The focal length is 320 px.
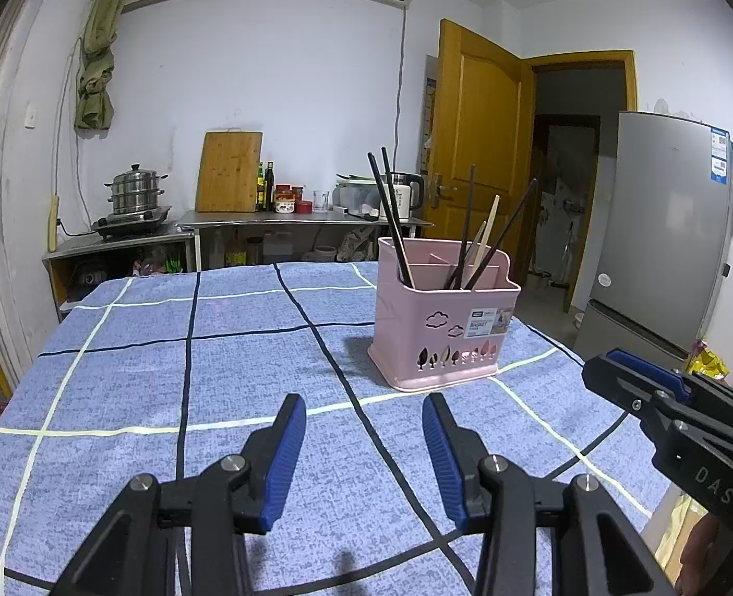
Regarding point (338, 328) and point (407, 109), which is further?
point (407, 109)

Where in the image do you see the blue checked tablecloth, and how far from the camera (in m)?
(209, 377), 0.299 m

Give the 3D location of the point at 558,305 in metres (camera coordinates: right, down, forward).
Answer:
(1.985, 0.044, 2.904)

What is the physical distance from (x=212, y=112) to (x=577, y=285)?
3.225m

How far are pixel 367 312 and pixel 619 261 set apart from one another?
1020 millimetres

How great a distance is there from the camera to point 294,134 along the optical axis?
61.30 inches

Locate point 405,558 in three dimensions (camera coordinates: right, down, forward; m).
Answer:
(0.025, 0.159, 0.148)

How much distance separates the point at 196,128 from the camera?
4.364ft

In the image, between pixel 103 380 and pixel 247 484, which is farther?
pixel 103 380

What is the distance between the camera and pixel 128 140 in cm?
117.5

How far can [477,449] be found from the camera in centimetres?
8.2

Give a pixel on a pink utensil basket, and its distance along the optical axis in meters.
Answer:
(445, 325), 0.308 meters

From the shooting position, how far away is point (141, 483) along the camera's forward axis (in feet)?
0.185

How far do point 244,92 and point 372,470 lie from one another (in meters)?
1.801

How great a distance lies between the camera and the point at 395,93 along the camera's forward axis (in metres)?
1.675

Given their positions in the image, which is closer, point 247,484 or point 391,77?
point 247,484

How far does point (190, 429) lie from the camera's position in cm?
22.9

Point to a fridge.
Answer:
(664, 231)

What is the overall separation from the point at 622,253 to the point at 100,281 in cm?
210.9

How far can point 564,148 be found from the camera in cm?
277.4
